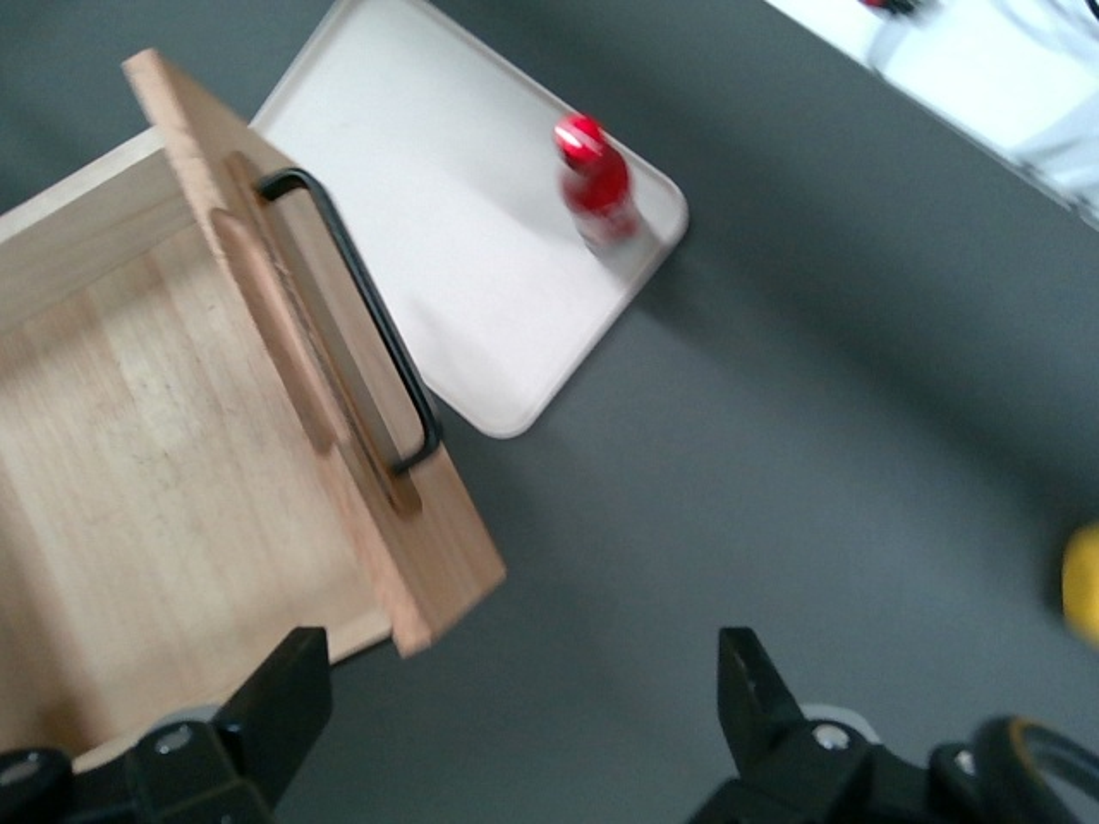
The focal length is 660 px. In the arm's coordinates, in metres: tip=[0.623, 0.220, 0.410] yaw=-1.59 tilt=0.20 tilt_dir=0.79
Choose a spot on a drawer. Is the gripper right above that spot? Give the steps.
Drawer: at (172, 462)
Going straight down, the gripper lands at: (622, 478)
Gap right in the picture ≈ -0.240 m
Gap up in the picture ≈ 0.032 m
Picture right, in the arm's axes = (cos(yaw), sin(yaw)) = (cos(-1.59), sin(-1.59)) = (-0.019, -1.000)
Picture up, in the arm's axes = (-sin(yaw), cos(yaw)) = (1.000, -0.019)
Move = gap right · picture right + gap up · picture up = -0.240 · (-0.019, -1.000) + 0.032 · (1.000, -0.019) = (0.037, 0.239) m
Target = tip + move = (0.623, 0.220) + (0.037, 0.239) = (0.660, 0.459) m
Length of the move = √(0.037² + 0.239²) = 0.242 m
Lined up (within 0.02 m)? 0.242 ≥ 0.02, so no
